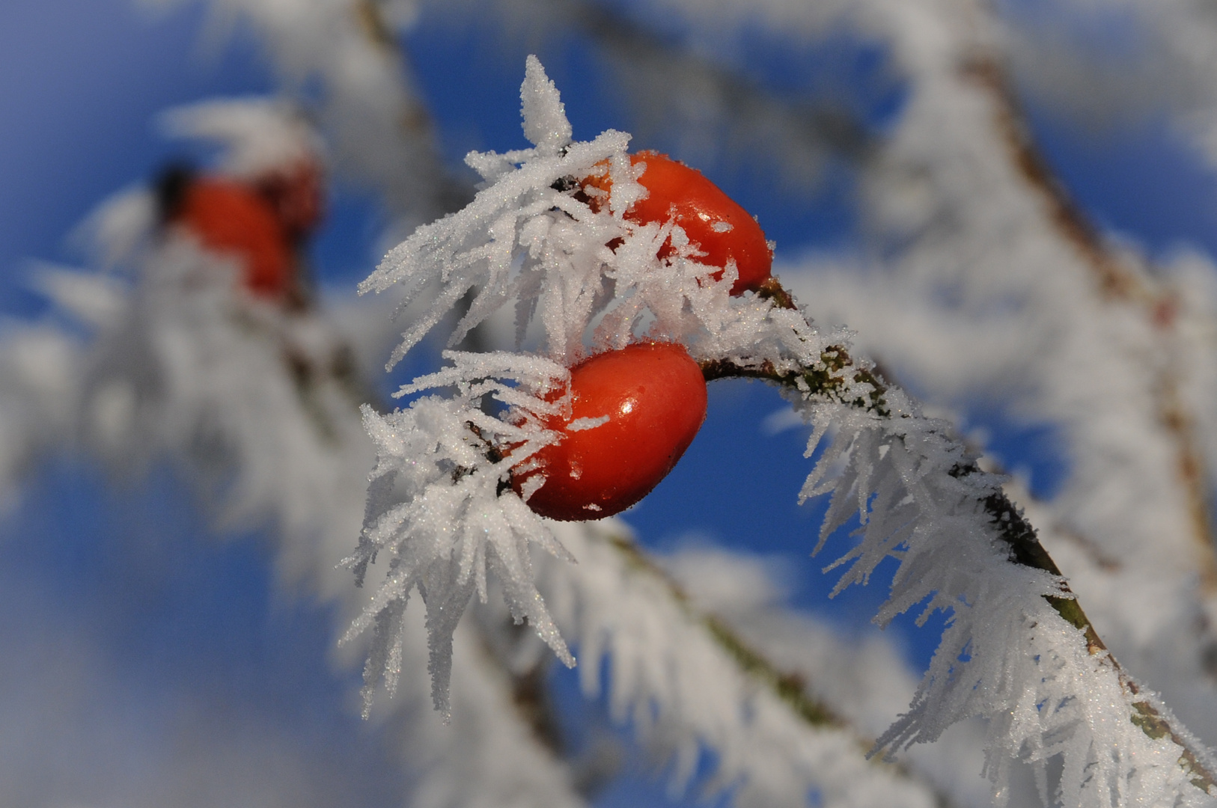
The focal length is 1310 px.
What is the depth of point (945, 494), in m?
0.104
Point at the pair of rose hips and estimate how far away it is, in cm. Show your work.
Pixel: (643, 375)
Endpoints: (581, 518), (715, 185)
Size in the image = sqrt((715 - 581)^2 + (518 - 185)^2) = 359 px
Physical size: about 2.4 cm
Distance = focal length * physical size / size in the image = 1310 * 2.4 / 359 = 8.8 cm
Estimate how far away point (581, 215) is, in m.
0.092
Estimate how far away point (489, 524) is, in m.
0.086
